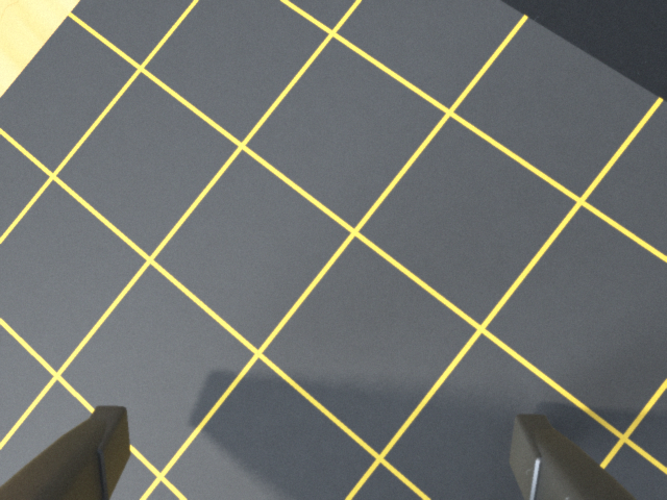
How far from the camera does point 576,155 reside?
0.482 ft

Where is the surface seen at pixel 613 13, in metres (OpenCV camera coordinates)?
(0.474, -0.402, 1.075)

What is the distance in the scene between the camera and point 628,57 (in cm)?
105.8

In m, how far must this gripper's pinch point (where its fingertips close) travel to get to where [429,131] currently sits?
0.075

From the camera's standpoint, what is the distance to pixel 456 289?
0.146 m

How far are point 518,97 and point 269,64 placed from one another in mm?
63

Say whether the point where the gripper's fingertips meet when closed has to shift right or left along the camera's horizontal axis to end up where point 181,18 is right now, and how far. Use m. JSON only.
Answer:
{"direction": "left", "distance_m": 0.038}

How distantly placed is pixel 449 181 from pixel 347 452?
6.7cm

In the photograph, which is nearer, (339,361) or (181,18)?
(339,361)

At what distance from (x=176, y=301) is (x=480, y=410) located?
7.7 centimetres

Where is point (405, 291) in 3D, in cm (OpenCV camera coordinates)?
(1.7, 1.0, 14.8)

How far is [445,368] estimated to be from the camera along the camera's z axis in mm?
144

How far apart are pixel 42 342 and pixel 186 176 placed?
0.056 meters

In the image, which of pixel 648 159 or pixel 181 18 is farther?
pixel 181 18

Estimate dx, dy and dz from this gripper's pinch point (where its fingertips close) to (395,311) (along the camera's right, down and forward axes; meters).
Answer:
(0.017, -0.025, 0.013)

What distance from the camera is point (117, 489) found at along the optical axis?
0.152 metres

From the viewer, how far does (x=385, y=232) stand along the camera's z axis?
151 mm

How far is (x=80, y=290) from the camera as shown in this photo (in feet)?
0.532

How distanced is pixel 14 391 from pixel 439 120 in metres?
0.126

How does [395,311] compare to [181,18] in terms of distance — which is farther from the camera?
[181,18]

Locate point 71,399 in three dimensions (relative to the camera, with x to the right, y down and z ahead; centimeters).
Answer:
(-6.5, 3.7, 15.7)

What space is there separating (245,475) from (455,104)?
10.1 cm

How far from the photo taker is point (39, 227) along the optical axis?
0.548 ft

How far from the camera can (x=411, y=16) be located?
0.524 ft
